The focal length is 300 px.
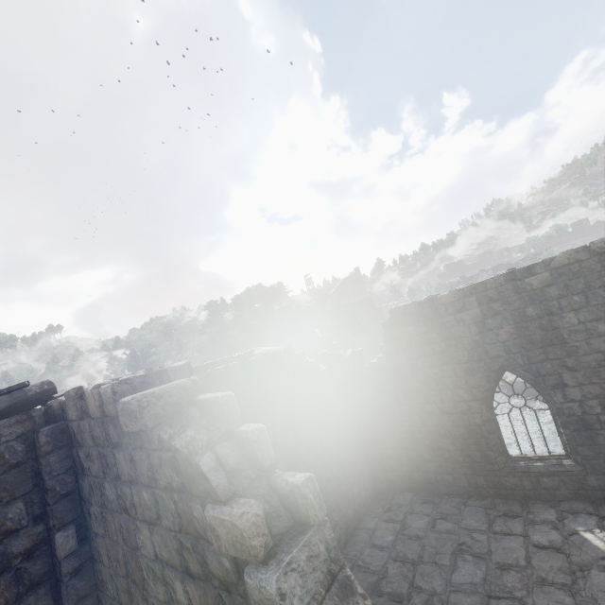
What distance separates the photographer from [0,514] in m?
4.27

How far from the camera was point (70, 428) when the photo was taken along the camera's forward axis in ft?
15.6

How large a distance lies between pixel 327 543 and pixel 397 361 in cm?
947

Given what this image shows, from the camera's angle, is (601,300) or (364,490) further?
(364,490)

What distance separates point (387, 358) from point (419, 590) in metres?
6.47

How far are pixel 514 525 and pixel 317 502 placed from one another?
31.6 ft

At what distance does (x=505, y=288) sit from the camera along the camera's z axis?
928cm

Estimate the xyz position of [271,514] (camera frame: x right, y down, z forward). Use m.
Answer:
(-0.27, 1.83, 2.61)

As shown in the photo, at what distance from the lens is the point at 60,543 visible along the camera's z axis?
172 inches

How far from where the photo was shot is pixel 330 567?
8.25ft

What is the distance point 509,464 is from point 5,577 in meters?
12.1

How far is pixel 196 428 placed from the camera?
3037 millimetres

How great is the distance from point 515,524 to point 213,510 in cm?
1026

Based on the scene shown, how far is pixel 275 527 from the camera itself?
8.37 ft

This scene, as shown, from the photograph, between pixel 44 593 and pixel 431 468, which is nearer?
pixel 44 593

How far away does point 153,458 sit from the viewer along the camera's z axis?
10.4 ft

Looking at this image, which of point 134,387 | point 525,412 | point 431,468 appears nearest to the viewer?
point 134,387

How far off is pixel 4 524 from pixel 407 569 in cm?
901

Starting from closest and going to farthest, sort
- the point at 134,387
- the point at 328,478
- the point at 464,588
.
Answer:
the point at 134,387 < the point at 464,588 < the point at 328,478

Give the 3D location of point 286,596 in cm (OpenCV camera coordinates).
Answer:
(-11, 208, 215)

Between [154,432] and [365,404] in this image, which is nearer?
[154,432]

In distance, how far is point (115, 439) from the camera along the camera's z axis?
3.72 m

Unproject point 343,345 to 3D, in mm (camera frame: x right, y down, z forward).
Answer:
(5268, 5510, 38750)
